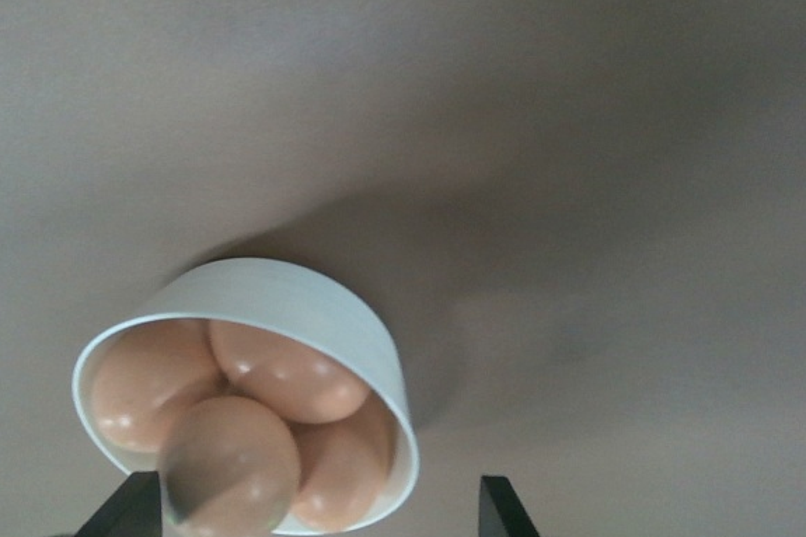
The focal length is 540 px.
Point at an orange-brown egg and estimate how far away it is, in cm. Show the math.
Position in the image: (227, 457)
Edge pixels: (164, 489), (298, 454)
Apparent size = √((298 − 164)² + (489 − 454)²) = 138 px
True size ≈ 3.9 cm
Depth = focal length × true size / apparent size = 540 × 3.9 / 138 = 15.3 cm
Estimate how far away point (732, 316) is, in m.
0.180
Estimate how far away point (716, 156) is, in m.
0.148
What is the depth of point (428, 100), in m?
0.150
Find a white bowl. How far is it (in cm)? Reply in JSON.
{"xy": [288, 299], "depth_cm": 16.3}
